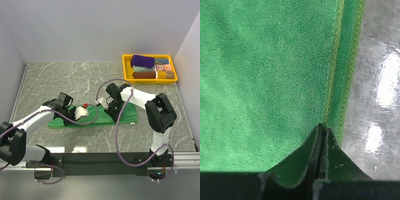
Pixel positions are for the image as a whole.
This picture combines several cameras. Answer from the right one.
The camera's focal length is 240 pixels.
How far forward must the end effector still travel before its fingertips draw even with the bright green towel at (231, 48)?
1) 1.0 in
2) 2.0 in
2)
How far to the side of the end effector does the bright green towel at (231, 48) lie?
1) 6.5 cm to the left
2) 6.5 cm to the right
1)
